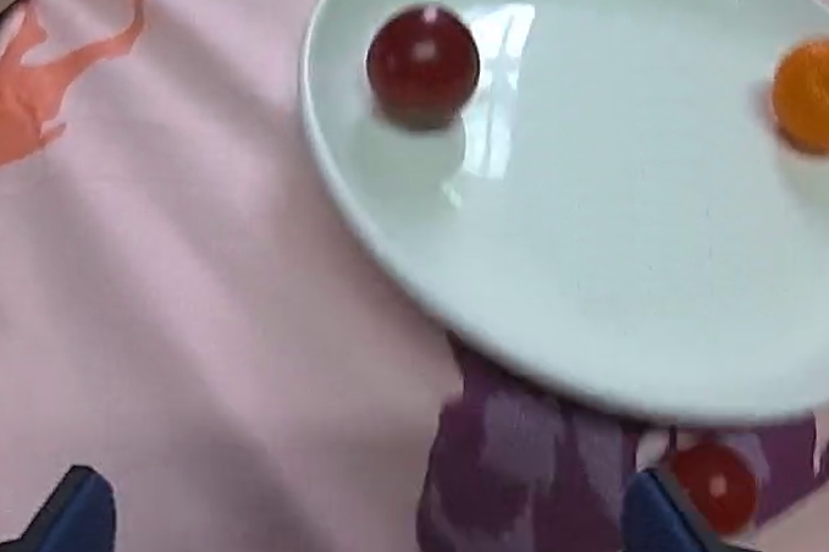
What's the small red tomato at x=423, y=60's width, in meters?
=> 0.037
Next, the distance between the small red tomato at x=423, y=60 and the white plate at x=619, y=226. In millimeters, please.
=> 88
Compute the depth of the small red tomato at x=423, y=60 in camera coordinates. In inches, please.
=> 9.3
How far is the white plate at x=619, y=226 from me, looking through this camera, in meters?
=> 0.248
